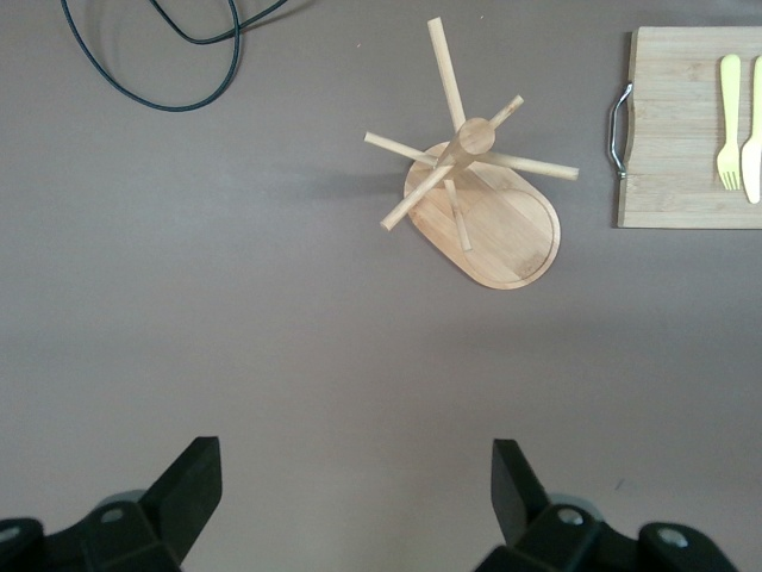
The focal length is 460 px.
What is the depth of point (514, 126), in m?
0.58
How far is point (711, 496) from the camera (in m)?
0.65
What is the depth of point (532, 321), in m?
0.62
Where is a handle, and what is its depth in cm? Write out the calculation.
Position in the image: (731, 62)
Edges: (730, 55), (730, 142)
Apparent size = 142 - 55 = 87 px
Real size ≈ 10.1 cm
Depth = focal length × real size / apparent size = 460 × 10.1 / 87 = 53.4 cm
